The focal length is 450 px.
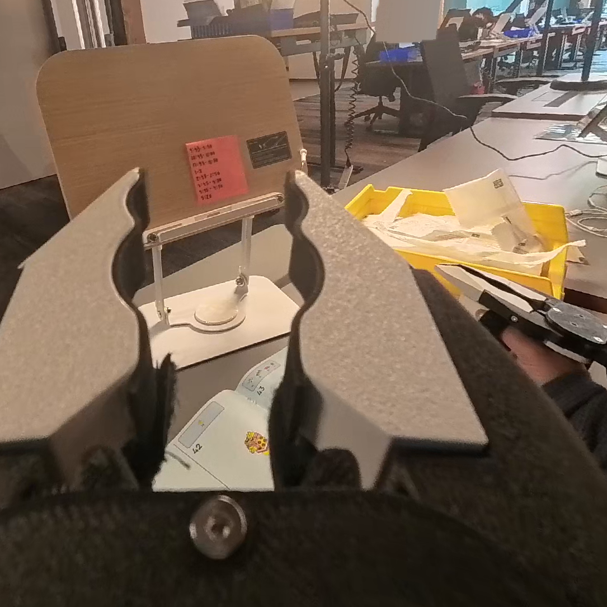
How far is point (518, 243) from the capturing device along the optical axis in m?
0.699

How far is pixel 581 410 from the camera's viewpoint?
455 millimetres

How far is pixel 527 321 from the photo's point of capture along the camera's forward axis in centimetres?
46.2

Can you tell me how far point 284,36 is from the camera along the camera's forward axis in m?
2.249

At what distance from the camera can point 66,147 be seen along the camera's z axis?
16.71 inches

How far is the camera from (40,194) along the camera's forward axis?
3305 millimetres

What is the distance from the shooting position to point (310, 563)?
54 millimetres

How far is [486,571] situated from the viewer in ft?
0.189

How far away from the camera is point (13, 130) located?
3.276 m
